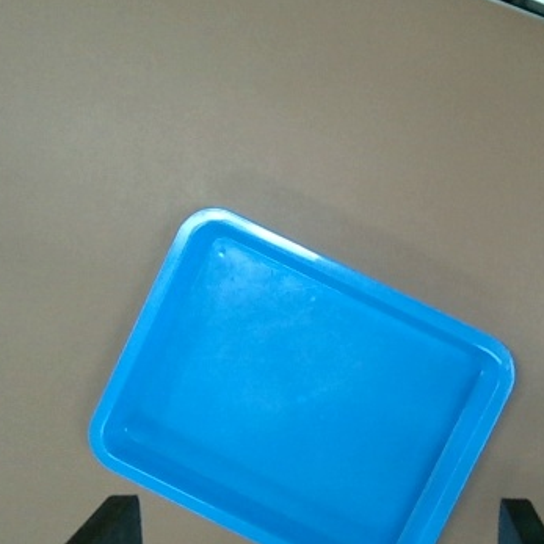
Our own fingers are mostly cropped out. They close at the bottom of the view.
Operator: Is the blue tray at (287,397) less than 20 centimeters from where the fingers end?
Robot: No
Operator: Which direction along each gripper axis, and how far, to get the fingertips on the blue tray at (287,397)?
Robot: 5.7 centimeters to the left, then 6.6 centimeters down, then 41.3 centimeters forward
